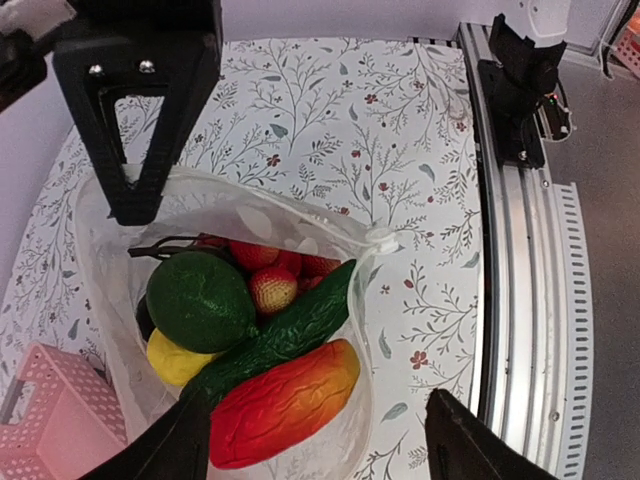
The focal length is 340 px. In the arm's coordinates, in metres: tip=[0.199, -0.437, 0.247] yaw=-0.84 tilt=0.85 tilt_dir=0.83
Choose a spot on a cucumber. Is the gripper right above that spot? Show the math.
Cucumber: at (290, 335)
Where the gripper would land: (335, 391)
Gap right in the image ≈ -0.027 m
Gap up in the image ≈ 0.033 m
Image right, in the arm's axes = (cos(yaw), sin(yaw)) = (cos(-0.84), sin(-0.84)) = (0.667, -0.745)
Image up, in the arm's axes = (-sin(yaw), cos(yaw)) = (0.745, 0.667)
Move = gap right · image right + gap up · image up = -0.027 · (0.667, -0.745) + 0.033 · (0.745, 0.667) = (0.007, 0.042) m
Target = tip + move = (0.199, -0.437) + (0.007, 0.042) = (0.206, -0.395) m
Distance to move = √(0.007² + 0.042²) = 0.043 m
Lined up (within 0.02 m)? 0.043 ≥ 0.02, so no
